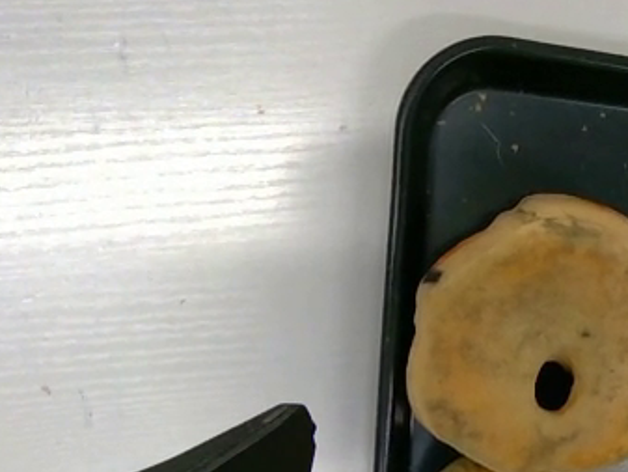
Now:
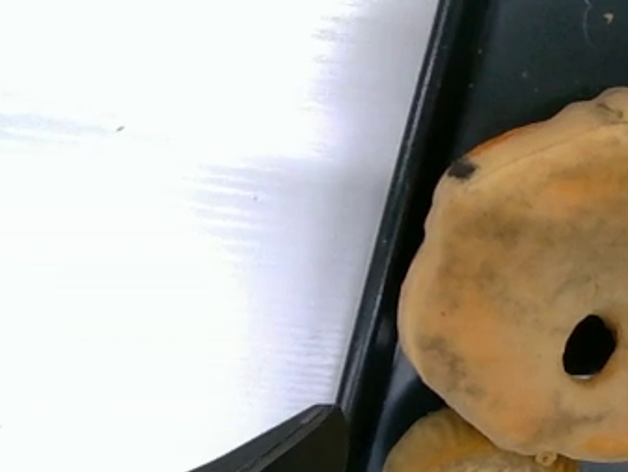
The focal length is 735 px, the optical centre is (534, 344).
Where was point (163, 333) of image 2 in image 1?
hidden
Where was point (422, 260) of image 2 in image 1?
[416, 346]
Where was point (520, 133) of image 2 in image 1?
[468, 242]
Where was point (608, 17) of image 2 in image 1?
[514, 148]
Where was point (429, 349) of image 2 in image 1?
[435, 410]
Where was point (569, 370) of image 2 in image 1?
[542, 405]
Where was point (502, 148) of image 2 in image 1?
[457, 255]
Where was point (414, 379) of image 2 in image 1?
[429, 442]
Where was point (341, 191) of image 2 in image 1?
[348, 311]
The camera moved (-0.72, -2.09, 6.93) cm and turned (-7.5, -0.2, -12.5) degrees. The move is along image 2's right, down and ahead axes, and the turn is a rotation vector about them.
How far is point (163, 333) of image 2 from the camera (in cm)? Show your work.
Same point in image 1: hidden, so can't triangulate
Depth ≈ 22.5 cm
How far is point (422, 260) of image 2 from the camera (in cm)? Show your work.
Same point in image 1: (416, 346)
Lens distortion: small
Without the rotation = (416, 346) rotated by (7.5, 0.2, 12.5) degrees = (430, 224)
Disparity in y = 224 - 260 = -36 px
Pixels from centre = 224 - 344 = -120 px
Depth = (focal length * move down - pixels from centre * move ahead) / disparity = (735 * (-2.09) - (-120) * 6.93) / (-36) = (-1536.15 - (-831.6)) / (-36) = -704.55 / (-36) = 19.6 cm
